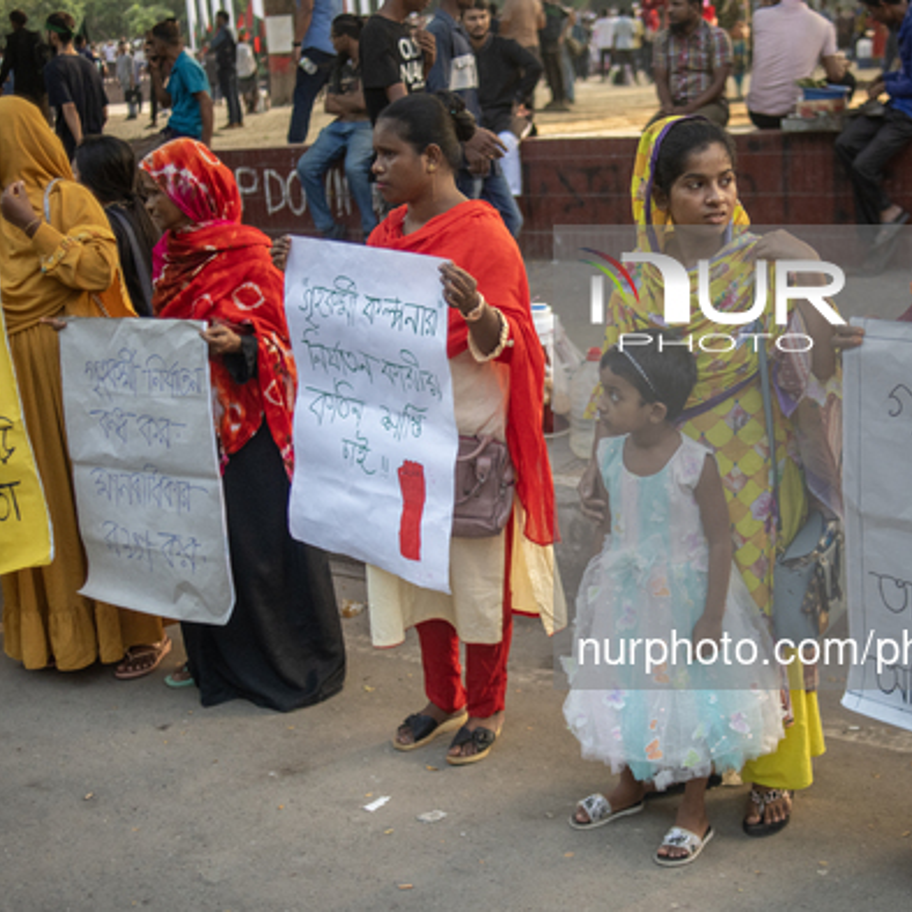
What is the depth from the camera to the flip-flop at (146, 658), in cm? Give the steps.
Opposite edges: (115, 668), (170, 650)
True size parallel to the image plane ≈ 22.7 cm
Size in the image = √((170 − 115)² + (668 − 650)²) = 58 px
Focal length ≈ 1220 px
Distance from the camera = focal length × true size ÷ size in the image = 1220 × 22.7 ÷ 58 = 477.5 cm
